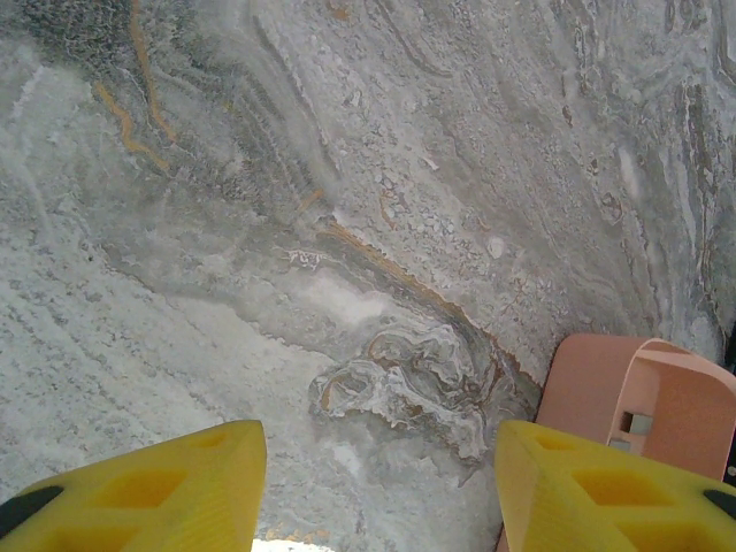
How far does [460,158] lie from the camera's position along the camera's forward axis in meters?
0.198

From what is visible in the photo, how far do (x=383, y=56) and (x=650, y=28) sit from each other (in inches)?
7.47

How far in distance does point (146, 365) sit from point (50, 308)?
0.103ft

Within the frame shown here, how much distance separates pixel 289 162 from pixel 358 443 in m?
0.114

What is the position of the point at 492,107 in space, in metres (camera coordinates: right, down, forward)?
(0.054, -0.077, 0.205)

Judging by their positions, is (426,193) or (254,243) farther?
(426,193)

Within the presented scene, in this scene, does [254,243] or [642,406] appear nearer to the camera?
[254,243]

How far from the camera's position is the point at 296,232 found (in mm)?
163

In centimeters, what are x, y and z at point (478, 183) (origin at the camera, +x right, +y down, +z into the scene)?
(4.8, -4.2, 20.5)

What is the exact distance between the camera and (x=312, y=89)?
0.161 metres

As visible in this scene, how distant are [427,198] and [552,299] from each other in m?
0.098

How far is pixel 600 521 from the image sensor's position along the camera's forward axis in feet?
0.182

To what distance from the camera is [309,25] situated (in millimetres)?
158

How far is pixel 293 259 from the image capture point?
16.4cm

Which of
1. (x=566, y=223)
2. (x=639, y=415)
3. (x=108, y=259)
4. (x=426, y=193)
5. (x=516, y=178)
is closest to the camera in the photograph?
(x=108, y=259)

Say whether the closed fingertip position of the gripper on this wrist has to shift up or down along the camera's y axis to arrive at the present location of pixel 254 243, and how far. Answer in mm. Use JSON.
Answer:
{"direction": "up", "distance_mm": 47}

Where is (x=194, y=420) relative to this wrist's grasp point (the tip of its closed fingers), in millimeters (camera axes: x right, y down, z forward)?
(-62, 13, 58)

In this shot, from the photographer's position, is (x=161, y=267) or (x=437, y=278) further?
(x=437, y=278)

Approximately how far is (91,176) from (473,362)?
169mm

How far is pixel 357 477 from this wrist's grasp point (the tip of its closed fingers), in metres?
0.106

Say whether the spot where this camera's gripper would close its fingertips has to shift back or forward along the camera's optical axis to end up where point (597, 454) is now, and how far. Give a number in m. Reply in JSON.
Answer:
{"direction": "back", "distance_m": 0.020}

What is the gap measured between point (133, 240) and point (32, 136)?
3.7 cm

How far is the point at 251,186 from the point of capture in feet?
0.504

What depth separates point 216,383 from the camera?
0.154 metres

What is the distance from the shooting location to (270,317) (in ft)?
0.529

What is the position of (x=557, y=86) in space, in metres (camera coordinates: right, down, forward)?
(0.092, -0.096, 0.225)

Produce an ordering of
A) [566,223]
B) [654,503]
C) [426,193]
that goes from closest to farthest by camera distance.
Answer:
[654,503]
[426,193]
[566,223]
